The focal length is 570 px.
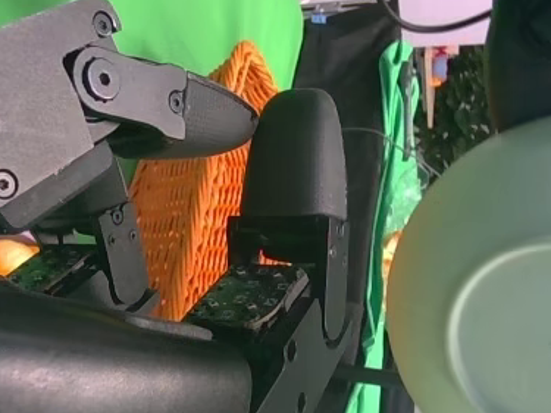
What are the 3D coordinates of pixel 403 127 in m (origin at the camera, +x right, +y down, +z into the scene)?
(0.266, -0.165, 1.205)

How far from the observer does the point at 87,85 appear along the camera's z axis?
4.07 inches

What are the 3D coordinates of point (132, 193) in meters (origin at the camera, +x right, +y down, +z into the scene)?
(-0.108, -0.010, 0.433)

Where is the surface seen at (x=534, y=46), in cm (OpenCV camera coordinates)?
(13.7, -8.5, 30.7)

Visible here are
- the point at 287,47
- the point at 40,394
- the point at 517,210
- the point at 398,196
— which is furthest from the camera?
the point at 398,196

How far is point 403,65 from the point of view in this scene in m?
1.210

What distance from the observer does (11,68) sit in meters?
0.091

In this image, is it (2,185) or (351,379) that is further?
(351,379)

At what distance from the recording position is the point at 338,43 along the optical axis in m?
1.215

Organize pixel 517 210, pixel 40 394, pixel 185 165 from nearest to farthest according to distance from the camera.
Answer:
pixel 40 394 → pixel 517 210 → pixel 185 165

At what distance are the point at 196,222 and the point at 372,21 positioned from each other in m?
0.980

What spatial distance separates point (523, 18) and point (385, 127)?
81.4cm

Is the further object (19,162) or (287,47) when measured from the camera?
(287,47)

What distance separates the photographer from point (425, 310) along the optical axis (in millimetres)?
281

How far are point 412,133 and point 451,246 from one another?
3.379 ft

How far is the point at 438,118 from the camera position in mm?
4408

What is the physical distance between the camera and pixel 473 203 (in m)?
0.274

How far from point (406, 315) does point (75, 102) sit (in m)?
0.231

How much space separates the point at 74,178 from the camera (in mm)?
107

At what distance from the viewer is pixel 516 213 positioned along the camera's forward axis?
25.5cm

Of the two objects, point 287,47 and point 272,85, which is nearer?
point 272,85

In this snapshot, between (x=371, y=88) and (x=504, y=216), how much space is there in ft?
3.048

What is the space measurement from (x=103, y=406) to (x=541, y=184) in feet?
0.761
